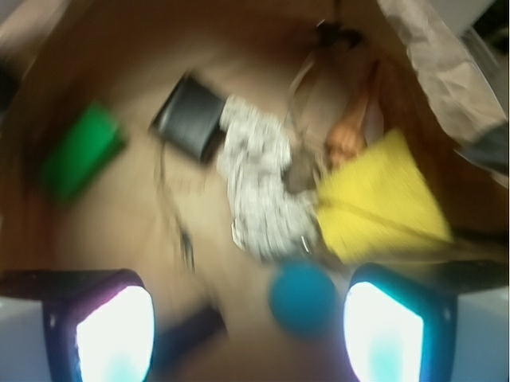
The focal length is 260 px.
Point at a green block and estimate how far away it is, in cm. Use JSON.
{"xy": [80, 151], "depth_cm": 18.6}
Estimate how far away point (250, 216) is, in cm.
15.5
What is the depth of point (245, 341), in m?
0.173
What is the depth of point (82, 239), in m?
0.188
